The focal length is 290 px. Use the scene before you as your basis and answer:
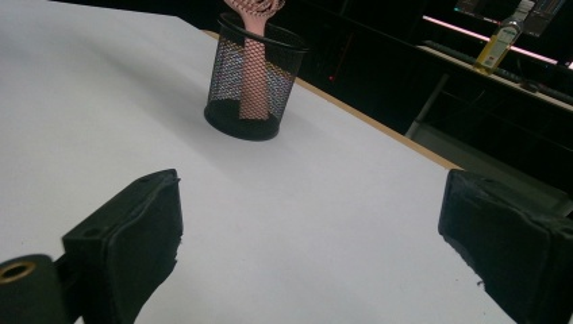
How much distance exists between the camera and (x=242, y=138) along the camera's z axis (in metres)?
0.294

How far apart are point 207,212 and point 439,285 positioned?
174 millimetres

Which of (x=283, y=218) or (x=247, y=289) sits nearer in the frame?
(x=247, y=289)

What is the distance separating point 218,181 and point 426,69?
5.337 feet

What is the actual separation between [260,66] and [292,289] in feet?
0.601

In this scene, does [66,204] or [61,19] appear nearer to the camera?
[66,204]

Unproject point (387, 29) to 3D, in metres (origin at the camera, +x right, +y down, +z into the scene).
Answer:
(0.526, -0.692, 1.505)

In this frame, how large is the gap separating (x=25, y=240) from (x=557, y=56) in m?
1.759

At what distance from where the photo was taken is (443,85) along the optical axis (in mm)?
1510

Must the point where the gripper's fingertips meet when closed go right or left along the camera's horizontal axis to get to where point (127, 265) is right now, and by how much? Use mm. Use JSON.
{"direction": "left", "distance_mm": 42}

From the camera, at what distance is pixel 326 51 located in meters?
1.797

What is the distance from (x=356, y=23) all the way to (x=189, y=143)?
3.610 ft

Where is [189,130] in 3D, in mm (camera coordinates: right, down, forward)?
(-90, -31, 277)

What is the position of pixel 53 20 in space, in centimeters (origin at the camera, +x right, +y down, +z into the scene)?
(-31.1, -19.1, 39.1)

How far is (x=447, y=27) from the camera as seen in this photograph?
1404 mm

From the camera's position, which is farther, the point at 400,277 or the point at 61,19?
the point at 61,19

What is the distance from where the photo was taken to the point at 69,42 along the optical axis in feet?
1.156

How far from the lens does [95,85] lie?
0.289m

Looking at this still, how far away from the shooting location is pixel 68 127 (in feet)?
0.738

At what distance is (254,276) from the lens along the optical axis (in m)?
0.170

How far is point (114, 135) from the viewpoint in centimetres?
23.5

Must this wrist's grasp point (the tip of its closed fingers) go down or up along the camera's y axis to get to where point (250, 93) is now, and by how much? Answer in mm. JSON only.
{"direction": "up", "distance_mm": 72}

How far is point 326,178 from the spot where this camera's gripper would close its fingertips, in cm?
17.4

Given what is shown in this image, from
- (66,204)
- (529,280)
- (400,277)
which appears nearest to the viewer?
(529,280)

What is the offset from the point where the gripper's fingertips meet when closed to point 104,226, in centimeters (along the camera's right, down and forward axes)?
(-4.5, 0.5, -5.4)

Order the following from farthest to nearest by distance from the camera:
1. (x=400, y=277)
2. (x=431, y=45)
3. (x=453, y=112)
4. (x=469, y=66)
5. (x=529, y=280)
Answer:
(x=453, y=112)
(x=431, y=45)
(x=469, y=66)
(x=400, y=277)
(x=529, y=280)

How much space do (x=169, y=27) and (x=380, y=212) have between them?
51.2 centimetres
